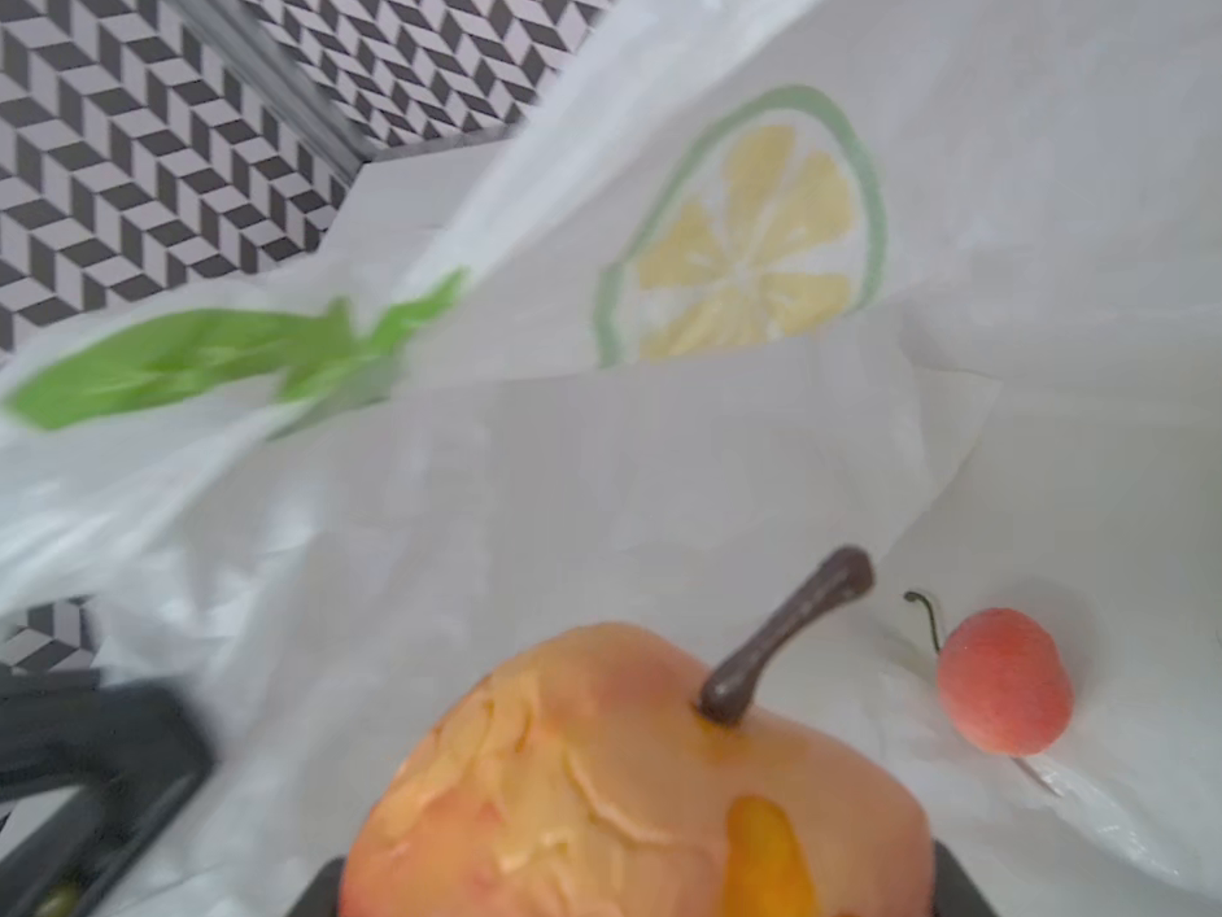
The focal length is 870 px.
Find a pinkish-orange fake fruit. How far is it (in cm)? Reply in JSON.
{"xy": [632, 876], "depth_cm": 7.0}
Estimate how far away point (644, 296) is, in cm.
13.0
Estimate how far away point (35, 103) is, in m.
0.63
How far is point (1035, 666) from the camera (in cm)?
25.5
